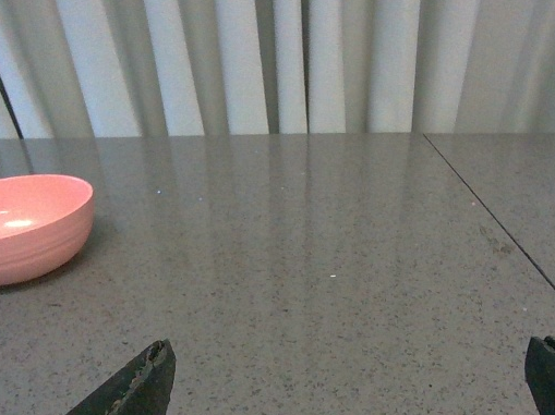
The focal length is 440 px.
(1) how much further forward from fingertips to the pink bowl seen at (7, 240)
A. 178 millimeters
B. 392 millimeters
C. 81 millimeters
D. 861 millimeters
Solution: A
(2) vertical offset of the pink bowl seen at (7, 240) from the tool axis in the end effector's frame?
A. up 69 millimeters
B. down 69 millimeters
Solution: B
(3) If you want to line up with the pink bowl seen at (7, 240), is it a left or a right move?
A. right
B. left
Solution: B
